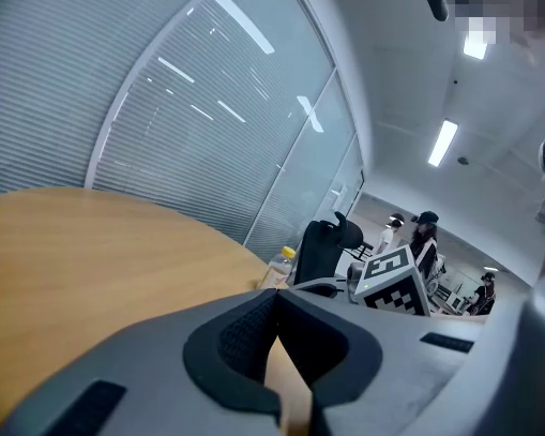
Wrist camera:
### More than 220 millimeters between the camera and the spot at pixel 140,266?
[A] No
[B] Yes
B

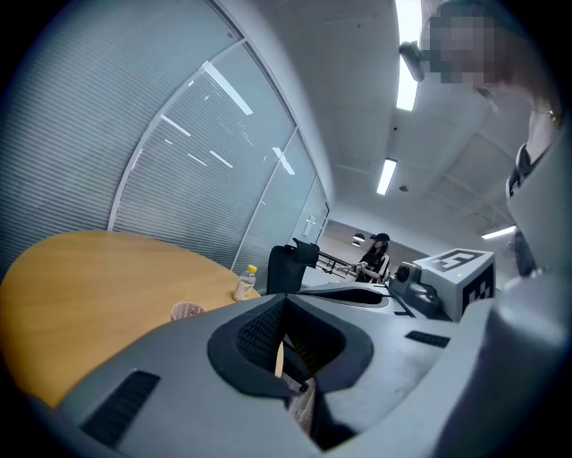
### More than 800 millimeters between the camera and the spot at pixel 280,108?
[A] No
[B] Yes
B

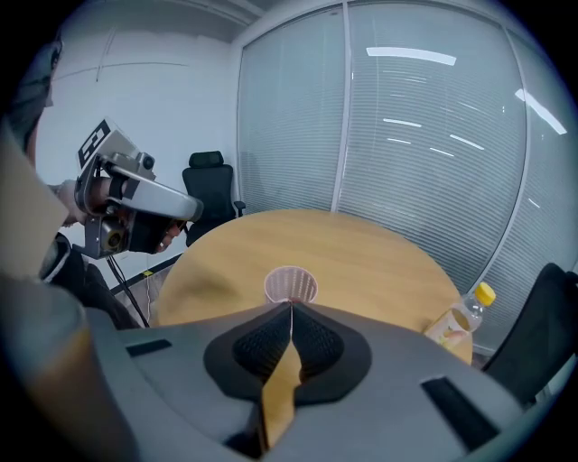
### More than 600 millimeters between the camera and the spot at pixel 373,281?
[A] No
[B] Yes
A

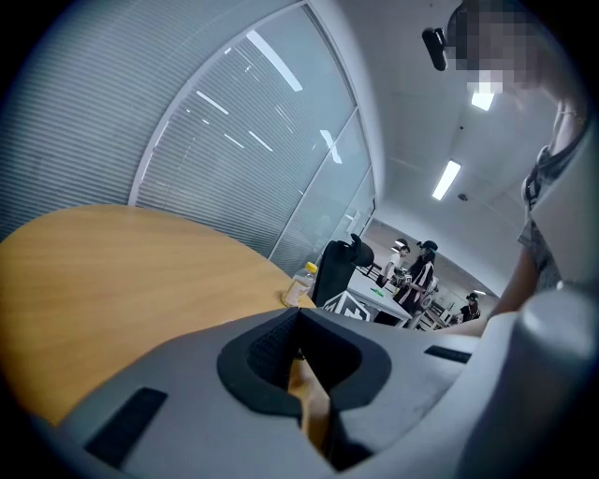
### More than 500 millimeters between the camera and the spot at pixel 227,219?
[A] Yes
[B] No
A

